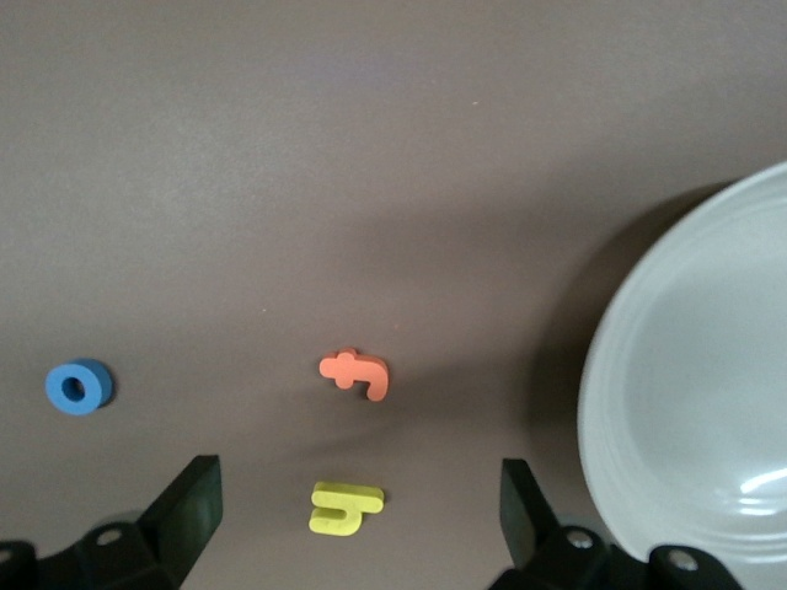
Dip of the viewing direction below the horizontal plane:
78°
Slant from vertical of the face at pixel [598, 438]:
38°
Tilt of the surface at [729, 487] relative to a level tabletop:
2°
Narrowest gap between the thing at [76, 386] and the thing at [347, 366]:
3.8 inches
